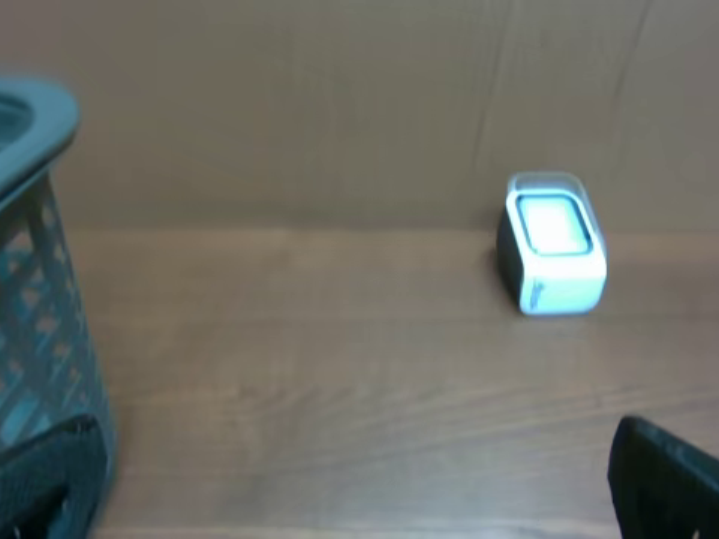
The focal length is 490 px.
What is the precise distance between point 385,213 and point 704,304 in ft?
1.273

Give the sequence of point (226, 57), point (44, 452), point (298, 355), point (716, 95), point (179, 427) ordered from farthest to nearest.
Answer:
point (716, 95)
point (226, 57)
point (298, 355)
point (179, 427)
point (44, 452)

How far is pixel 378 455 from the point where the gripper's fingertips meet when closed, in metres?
0.325

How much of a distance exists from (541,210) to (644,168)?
0.613ft

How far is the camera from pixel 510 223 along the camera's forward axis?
0.536 meters

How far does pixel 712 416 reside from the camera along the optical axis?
439mm

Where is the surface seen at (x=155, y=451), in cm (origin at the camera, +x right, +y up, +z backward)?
(-16.7, -14.8, -39.2)

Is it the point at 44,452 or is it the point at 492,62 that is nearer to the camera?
the point at 44,452

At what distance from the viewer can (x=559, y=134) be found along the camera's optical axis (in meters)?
0.582

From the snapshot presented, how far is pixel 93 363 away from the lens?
0.994ft

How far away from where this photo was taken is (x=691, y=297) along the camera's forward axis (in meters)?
0.563

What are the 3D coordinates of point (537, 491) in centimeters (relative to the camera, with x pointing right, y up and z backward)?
(13.9, -17.4, -37.9)

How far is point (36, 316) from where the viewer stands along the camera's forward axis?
231 mm

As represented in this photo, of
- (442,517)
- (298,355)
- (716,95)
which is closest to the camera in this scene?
(442,517)

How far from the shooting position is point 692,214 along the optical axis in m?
0.659

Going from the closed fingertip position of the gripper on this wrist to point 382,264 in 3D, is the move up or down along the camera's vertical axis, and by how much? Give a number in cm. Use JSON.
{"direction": "up", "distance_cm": 4.0}

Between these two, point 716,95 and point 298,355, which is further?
point 716,95

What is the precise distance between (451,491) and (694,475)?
13.42 inches

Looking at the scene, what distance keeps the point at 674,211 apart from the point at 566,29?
1.007 ft

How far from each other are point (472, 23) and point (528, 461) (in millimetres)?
427

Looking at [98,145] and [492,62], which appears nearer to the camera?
[492,62]

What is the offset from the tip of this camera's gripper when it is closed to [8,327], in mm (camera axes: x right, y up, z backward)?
(-153, 8, -116)

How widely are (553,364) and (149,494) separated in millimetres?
377

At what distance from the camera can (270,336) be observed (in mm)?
494

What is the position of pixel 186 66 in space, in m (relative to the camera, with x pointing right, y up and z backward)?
(-0.189, 0.221, -0.526)

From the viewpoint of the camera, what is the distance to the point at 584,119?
57.1 cm

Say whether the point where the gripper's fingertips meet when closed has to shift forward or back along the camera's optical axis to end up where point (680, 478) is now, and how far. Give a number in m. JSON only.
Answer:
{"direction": "back", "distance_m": 0.021}
